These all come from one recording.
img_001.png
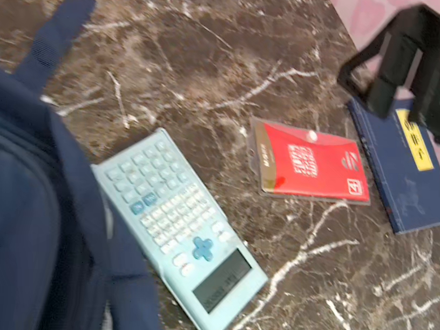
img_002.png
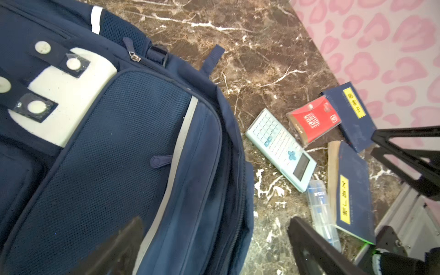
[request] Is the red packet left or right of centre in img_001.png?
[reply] right
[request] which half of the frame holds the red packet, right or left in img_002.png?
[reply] right
